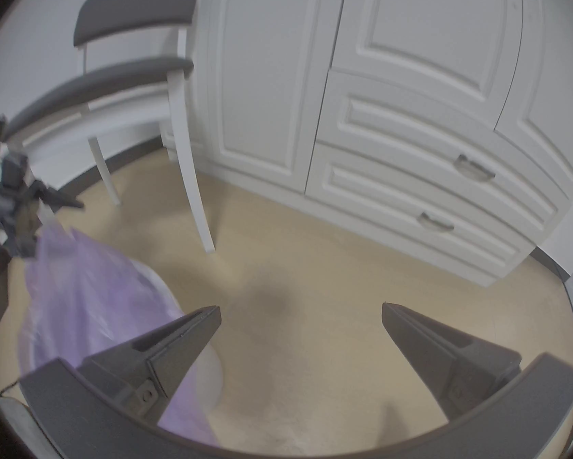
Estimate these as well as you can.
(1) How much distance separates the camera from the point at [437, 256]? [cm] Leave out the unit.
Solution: 46.1
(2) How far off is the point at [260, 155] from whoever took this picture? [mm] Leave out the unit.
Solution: 543
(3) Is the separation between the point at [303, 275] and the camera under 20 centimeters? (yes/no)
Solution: no
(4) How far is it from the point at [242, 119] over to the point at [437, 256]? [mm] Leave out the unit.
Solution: 767
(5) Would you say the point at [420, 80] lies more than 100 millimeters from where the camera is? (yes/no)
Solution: yes
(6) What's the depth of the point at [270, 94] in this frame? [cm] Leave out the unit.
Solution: 39.7
